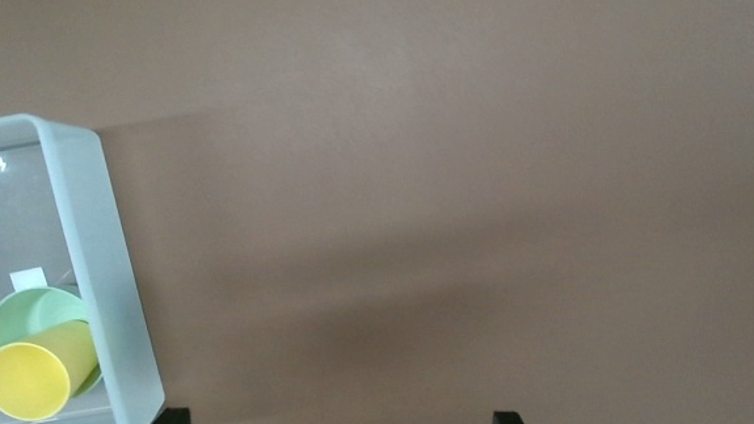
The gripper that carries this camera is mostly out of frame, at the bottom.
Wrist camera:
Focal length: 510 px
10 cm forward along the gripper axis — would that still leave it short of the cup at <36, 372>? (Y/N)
Y
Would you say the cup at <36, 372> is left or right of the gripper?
The answer is left.
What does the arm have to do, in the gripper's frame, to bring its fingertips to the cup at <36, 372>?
Move 30.3 cm to the left, 9.7 cm down and 29.0 cm forward.
